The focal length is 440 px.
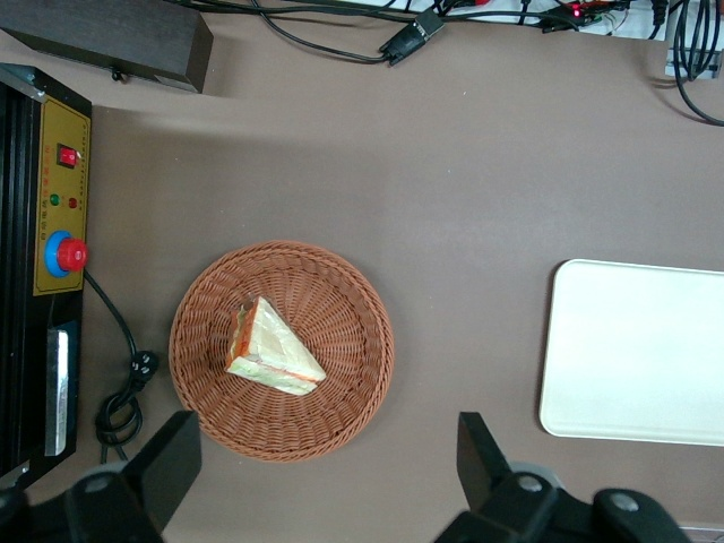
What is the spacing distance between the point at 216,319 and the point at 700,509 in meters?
0.786

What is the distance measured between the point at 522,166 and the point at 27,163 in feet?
2.017

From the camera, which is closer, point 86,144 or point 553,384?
point 86,144

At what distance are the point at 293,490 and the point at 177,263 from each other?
14.51 inches

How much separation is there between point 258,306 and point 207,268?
0.082 m

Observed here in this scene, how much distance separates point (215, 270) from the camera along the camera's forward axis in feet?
1.848

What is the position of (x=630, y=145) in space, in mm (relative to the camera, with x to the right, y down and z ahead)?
(392, -195, 643)

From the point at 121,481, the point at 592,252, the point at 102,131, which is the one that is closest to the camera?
the point at 121,481

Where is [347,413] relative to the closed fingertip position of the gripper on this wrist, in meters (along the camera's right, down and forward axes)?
(-0.012, 0.135, 0.440)

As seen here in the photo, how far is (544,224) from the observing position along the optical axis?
64.1 centimetres

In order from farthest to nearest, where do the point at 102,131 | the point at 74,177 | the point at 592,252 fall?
the point at 592,252, the point at 102,131, the point at 74,177

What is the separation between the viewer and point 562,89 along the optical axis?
2.077 ft

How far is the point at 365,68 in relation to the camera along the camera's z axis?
61.5cm

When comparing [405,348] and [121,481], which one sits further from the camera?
[405,348]

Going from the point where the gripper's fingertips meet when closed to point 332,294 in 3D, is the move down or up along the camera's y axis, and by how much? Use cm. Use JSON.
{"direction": "up", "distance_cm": 2.8}

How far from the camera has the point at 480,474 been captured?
118mm

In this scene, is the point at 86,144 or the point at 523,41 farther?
the point at 523,41

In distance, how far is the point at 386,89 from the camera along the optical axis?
618mm

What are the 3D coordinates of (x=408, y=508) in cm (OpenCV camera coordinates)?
(6.5, 34.4, 65.1)

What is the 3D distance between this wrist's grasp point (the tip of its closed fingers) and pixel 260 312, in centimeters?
40.8

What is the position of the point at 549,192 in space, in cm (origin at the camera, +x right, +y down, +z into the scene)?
(26.9, -12.4, 63.9)

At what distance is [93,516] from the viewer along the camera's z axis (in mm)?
93

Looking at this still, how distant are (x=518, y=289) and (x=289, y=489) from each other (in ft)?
1.463

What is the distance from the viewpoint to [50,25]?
0.520 metres

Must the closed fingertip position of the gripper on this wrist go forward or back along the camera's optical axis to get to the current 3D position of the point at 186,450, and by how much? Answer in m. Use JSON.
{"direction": "back", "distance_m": 0.026}

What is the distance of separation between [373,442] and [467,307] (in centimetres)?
24.2

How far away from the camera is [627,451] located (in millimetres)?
666
